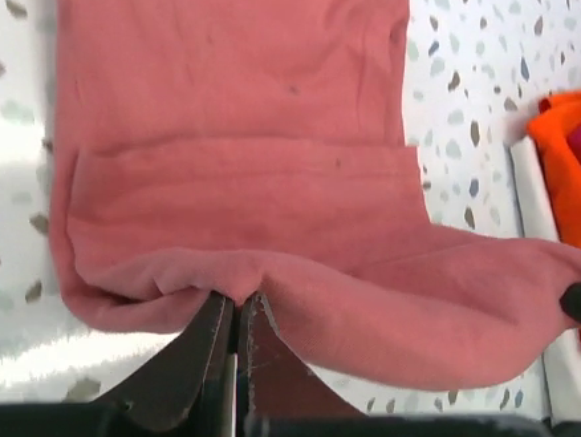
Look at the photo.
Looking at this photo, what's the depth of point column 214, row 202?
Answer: 27.4 centimeters.
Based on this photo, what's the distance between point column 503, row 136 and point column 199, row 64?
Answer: 30.0 centimeters.
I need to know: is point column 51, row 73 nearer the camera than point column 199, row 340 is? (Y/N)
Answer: N.
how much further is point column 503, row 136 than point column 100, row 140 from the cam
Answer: 21.9 centimeters.
